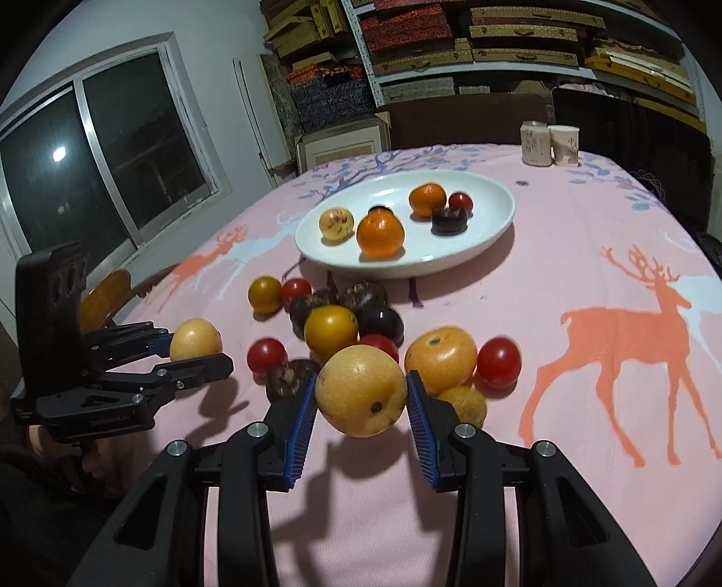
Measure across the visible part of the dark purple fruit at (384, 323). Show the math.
Physical span ≈ 3.5 cm
Opposite edges: (356, 316), (403, 328)
Apparent span = √((403 - 356)² + (328 - 316)²) = 49 px
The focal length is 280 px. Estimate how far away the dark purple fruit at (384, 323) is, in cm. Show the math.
Distance = focal length × physical span / apparent span = 280 × 3.5 / 49 = 20.0 cm
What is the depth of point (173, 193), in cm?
114.7
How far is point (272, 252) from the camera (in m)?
0.377
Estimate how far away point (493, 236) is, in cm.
21.1
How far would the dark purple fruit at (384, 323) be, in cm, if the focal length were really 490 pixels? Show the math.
Distance = focal length × physical span / apparent span = 490 × 3.5 / 49 = 35.0 cm
